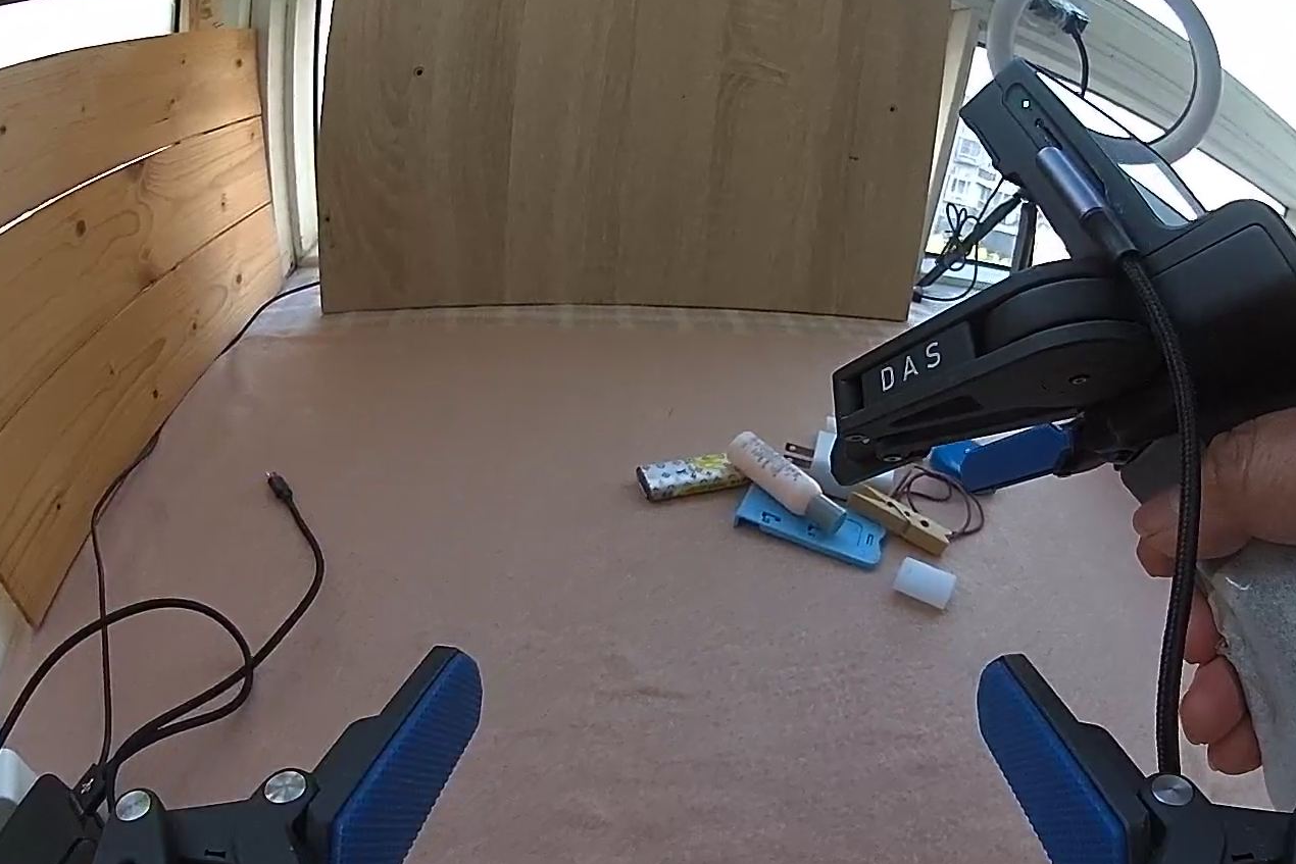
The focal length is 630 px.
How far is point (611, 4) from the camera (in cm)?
40.3
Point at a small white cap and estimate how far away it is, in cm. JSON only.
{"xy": [928, 583], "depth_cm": 29.5}
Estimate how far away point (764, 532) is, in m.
0.32
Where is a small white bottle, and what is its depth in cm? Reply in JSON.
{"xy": [752, 454], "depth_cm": 33.1}
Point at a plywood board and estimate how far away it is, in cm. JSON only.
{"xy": [599, 86], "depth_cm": 43.6}
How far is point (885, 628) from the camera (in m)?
0.28
